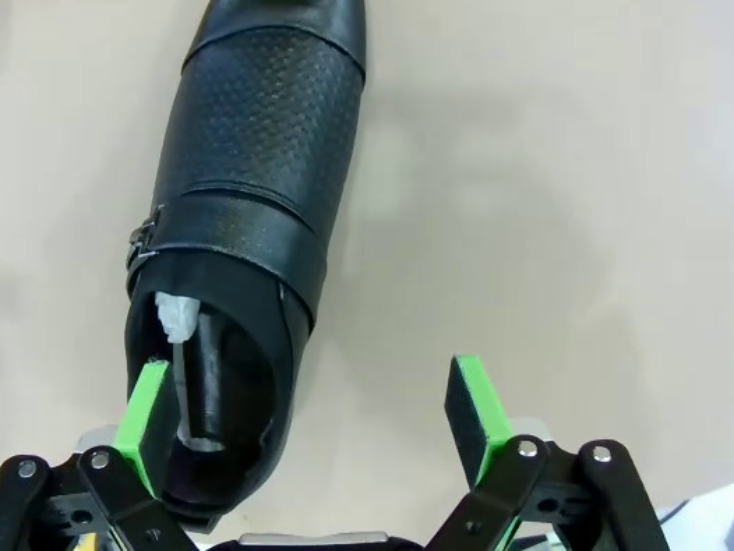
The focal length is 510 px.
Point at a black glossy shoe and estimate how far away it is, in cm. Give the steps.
Position in the image: (260, 133)
Opposite edges: (154, 200), (329, 237)
Size in pixels = √((329 − 154)² + (237 − 200)²) = 179 px
Real size ≈ 7.0 cm
Distance from the camera = focal length × real size ÷ size in pixels = 510 × 7.0 ÷ 179 = 19.9 cm
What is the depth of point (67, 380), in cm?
28.6
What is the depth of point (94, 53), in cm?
25.1
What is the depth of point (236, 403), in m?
0.172
